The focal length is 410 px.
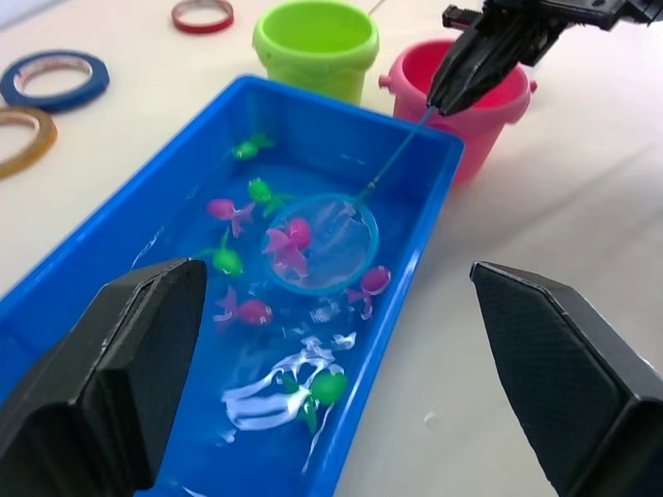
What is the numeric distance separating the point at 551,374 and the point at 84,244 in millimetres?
251

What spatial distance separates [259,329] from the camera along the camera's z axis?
26.4 centimetres

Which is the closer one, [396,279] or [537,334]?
[537,334]

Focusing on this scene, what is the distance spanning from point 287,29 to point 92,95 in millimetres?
233

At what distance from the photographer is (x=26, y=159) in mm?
384

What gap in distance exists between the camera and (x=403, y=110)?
33.1 cm

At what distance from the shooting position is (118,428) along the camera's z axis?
6.1 cm

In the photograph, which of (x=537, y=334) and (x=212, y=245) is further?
(x=212, y=245)

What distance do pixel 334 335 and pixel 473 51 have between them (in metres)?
0.196

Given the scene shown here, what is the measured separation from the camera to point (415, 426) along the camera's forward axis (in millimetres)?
243

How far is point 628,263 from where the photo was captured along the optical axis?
0.337m

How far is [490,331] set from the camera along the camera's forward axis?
95mm

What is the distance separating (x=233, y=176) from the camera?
0.356 metres

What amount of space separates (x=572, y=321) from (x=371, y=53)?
359mm

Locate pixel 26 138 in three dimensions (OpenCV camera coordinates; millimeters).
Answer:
(-305, -109, 414)

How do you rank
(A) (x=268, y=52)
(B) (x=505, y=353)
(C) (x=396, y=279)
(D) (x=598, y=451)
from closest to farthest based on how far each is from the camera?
(D) (x=598, y=451) < (B) (x=505, y=353) < (C) (x=396, y=279) < (A) (x=268, y=52)

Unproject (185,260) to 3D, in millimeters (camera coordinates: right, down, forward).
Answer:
(-31, 3, 91)
